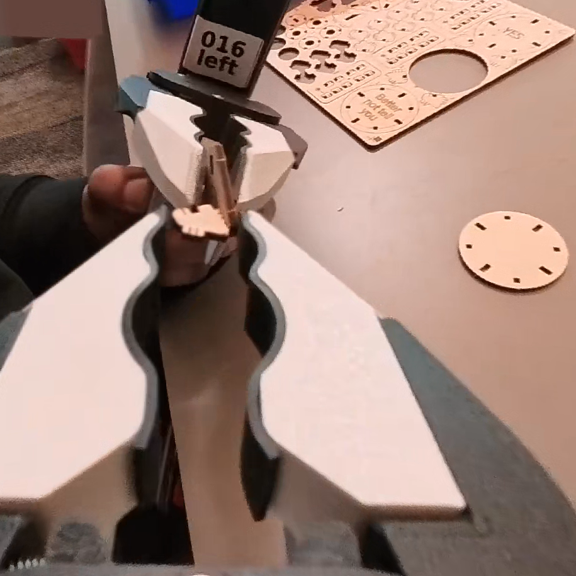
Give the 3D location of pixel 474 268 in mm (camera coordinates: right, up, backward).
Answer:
(98, 13, -302)

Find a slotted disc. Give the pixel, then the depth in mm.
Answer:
[513,250], 308 mm

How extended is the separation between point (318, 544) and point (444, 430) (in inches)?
1.05

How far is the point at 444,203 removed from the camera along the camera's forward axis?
332mm

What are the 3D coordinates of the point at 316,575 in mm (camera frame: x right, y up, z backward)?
(2, -29, -56)

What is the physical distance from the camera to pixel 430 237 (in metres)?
0.319

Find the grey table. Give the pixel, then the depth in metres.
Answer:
(517, 374), 0.273 metres

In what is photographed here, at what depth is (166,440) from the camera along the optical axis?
0.272 metres

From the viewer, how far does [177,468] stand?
26.1 centimetres

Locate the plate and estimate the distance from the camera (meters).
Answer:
(225, 185), 0.152 meters

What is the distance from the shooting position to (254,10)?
253 mm

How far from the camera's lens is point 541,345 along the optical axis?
280 millimetres

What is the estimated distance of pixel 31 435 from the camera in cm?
6.7

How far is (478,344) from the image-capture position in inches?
11.11
